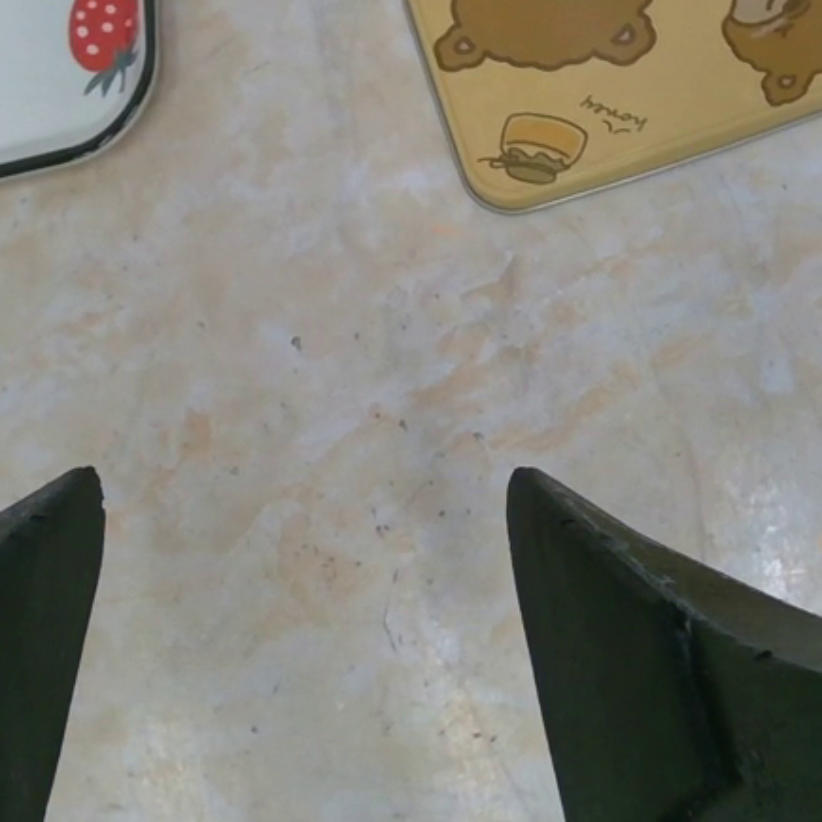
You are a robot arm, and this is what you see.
A crop window starts centred on the image; to move it farther from the white strawberry-print tray at pixel x=6, y=19, should it slide left or right? Return JSON.
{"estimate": "right"}
Should a rope on the yellow square bear-printed lid be pulled leftwards to centre it in the frame? Return JSON.
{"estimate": "yes"}
With 12 o'clock as straight ahead, which is closer to the direction of the white strawberry-print tray at pixel x=6, y=19 for a viewer in front of the camera looking back at it: 3 o'clock or 9 o'clock? Return JSON.
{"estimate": "3 o'clock"}
